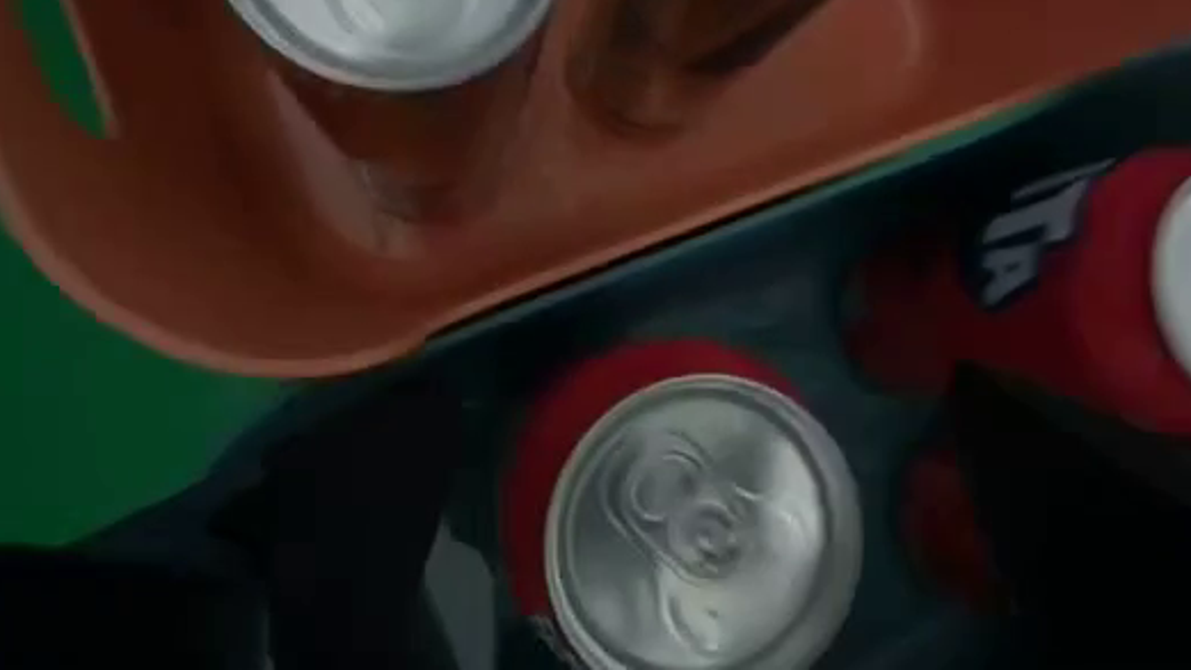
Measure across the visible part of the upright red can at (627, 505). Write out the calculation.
Actual size ≈ 6.6 cm
Endpoints: (501, 505), (858, 505)
Size in pixels = 858 − 501 = 357 px
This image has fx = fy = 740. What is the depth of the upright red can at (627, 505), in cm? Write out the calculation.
Distance = focal length × actual size / size in pixels = 740 × 6.6 / 357 = 13.7 cm
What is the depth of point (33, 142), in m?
0.12
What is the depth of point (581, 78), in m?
0.24
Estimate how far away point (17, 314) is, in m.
0.22
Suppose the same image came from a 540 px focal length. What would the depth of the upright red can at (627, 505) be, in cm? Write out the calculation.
Distance = focal length × actual size / size in pixels = 540 × 6.6 / 357 = 10.0 cm
